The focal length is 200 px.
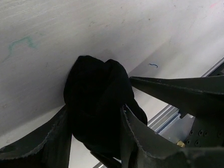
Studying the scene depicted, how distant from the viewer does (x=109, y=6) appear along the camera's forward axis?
12.7 centimetres

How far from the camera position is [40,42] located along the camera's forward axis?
0.11 meters

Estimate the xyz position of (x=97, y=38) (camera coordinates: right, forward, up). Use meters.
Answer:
(-0.010, 0.138, 0.032)

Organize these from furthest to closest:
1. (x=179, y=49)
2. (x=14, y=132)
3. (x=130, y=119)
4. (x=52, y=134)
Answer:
(x=179, y=49)
(x=14, y=132)
(x=130, y=119)
(x=52, y=134)

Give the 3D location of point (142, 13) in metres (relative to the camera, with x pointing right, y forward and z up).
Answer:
(0.024, 0.154, 0.056)

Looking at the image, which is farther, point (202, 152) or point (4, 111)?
point (4, 111)

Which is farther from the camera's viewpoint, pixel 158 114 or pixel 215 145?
pixel 158 114

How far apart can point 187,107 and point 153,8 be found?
0.289ft

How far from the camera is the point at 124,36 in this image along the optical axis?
15.6 cm

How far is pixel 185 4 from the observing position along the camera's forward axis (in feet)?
0.62

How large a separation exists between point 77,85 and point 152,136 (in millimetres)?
70

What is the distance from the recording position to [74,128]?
13.8 cm

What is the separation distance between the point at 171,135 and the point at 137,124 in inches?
16.97

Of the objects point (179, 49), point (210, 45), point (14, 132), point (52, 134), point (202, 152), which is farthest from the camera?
point (210, 45)

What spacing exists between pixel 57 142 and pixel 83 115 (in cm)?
4.6

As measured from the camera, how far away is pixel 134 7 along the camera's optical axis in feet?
0.47

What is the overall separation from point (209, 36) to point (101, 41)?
0.696 ft

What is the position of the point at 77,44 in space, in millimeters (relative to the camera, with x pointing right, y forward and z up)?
(-23, 128, 27)

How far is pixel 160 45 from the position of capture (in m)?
0.21

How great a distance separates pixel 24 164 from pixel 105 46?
109mm

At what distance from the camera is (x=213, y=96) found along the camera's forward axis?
14.2cm

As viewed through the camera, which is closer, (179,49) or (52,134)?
(52,134)

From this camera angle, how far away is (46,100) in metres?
0.14
